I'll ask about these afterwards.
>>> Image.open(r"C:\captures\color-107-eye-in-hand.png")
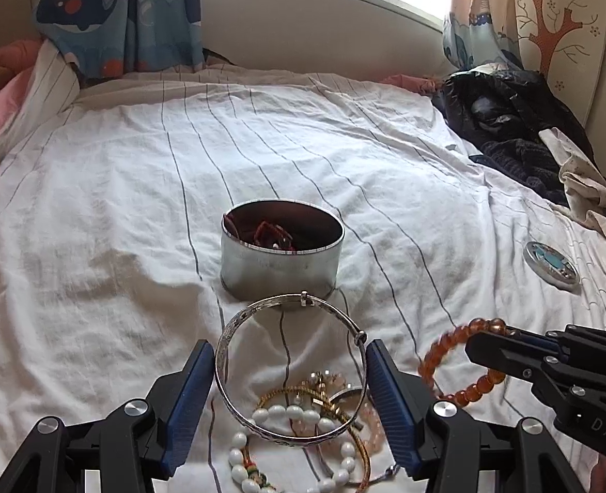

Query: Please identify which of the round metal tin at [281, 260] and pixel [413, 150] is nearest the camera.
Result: The round metal tin at [281, 260] is nearer the lens.
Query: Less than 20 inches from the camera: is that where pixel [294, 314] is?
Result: yep
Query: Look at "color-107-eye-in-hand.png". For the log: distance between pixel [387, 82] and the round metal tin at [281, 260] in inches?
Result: About 45.5 inches.
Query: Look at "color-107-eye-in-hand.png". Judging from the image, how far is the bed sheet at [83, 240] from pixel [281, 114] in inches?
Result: Close to 23.1 inches.
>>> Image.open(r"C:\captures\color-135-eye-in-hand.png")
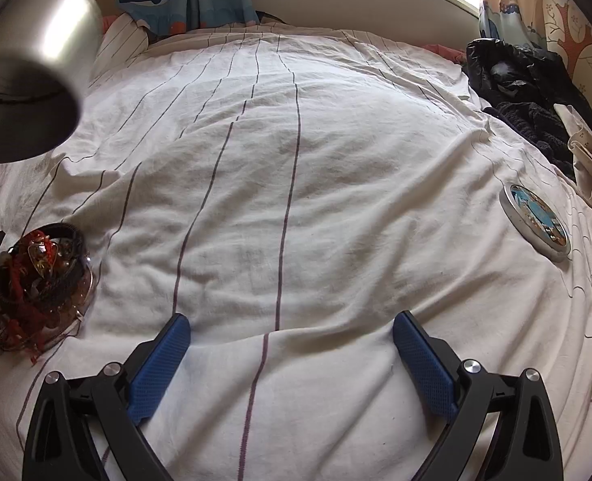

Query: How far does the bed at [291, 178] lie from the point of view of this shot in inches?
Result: The camera is 6.2 inches from the bed at [291, 178].
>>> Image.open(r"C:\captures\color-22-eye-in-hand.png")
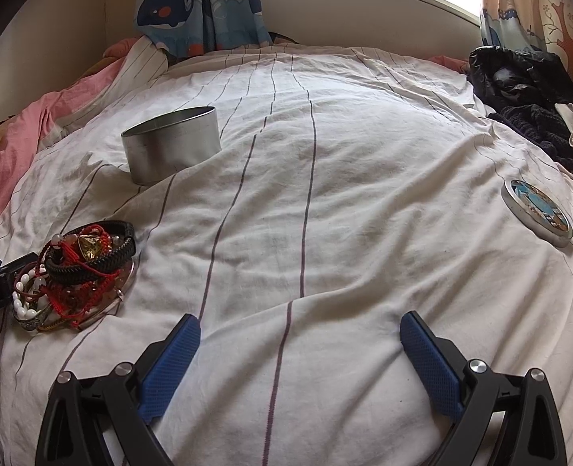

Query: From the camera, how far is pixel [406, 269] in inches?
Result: Looks like 4.6 inches.
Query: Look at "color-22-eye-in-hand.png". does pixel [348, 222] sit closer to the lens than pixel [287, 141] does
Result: yep
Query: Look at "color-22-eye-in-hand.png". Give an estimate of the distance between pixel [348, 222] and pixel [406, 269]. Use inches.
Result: 1.9 inches
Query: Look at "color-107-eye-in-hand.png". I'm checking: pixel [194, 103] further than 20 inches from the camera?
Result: yep
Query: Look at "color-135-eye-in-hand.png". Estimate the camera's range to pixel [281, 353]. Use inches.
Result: Depth: 3.5 inches.
